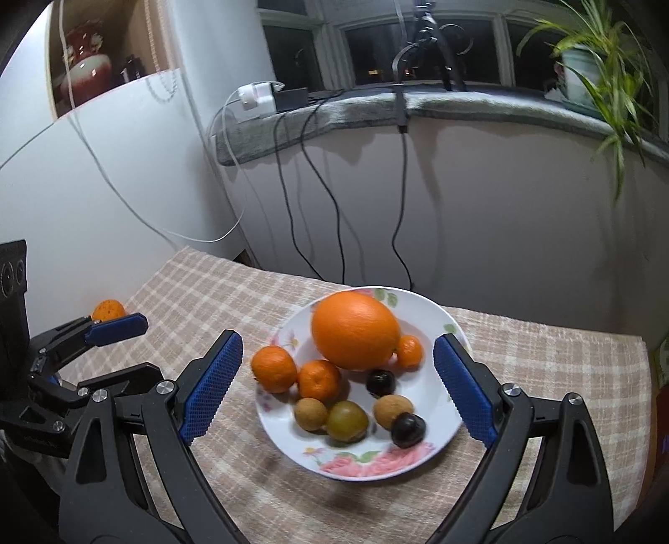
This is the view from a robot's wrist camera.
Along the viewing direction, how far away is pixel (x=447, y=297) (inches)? The camera is 18.6 in from pixel (x=447, y=297).
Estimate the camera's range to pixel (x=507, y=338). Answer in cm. Somewhere near 20.3 cm.
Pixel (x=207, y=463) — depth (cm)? Pixel (x=207, y=463) sits about 15.9 cm away.
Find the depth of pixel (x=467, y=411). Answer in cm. Pixel (x=467, y=411) sits about 7.2 cm away.
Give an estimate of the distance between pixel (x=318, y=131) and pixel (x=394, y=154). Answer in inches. approx 4.8 in
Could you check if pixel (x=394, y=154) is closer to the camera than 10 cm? No
